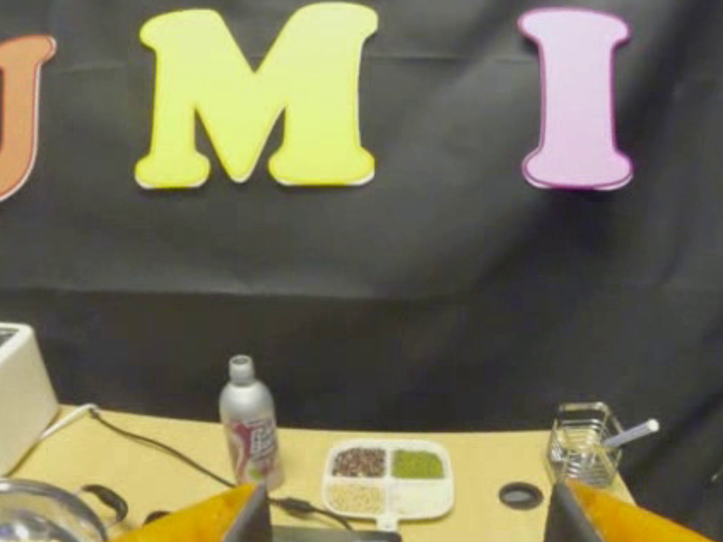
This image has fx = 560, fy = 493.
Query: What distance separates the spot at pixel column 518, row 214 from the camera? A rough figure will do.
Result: 30 in
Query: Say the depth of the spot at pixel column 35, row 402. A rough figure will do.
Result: 27 in
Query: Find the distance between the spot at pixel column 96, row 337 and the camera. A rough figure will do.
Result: 33 in
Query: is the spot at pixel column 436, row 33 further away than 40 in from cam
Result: nope
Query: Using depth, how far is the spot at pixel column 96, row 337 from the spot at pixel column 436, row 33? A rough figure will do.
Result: 30 in
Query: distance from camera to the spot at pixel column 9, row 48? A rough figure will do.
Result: 28 in
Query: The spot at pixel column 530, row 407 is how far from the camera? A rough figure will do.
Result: 33 in
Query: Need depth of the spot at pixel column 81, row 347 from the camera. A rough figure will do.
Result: 33 in
